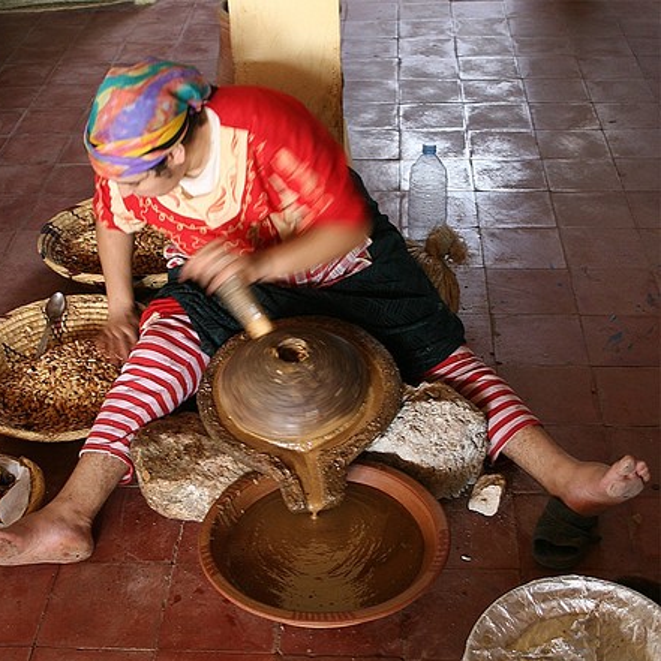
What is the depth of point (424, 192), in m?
3.686
